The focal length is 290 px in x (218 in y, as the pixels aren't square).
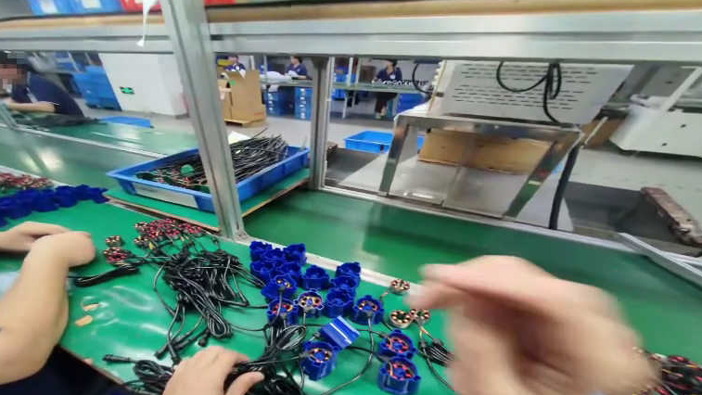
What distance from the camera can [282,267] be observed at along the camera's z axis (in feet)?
1.697

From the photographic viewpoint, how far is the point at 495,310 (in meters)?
0.117

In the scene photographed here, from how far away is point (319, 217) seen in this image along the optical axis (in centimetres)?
87.6

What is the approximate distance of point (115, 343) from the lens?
1.124 ft

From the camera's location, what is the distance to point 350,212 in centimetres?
89.2

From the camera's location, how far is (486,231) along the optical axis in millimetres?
903

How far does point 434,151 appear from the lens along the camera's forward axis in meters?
1.426

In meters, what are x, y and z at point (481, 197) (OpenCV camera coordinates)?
(0.427, 0.019, 1.082)

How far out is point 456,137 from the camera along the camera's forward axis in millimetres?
1411

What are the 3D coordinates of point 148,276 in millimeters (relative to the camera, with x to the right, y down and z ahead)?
(-410, 207, 509)

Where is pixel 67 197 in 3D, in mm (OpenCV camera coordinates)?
(-803, -6, 742)

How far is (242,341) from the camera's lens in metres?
0.382

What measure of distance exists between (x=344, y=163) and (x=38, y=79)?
8.145 ft
